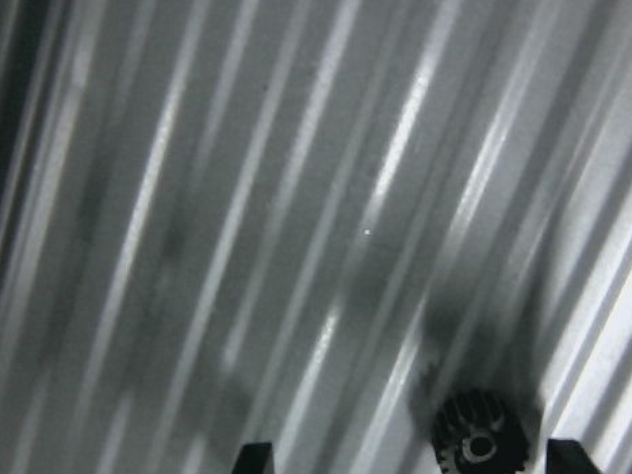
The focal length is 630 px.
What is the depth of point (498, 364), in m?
0.151
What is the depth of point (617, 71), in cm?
13.7
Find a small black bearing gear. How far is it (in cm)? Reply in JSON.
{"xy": [477, 436], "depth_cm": 14.5}
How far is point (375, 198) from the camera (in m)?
0.142
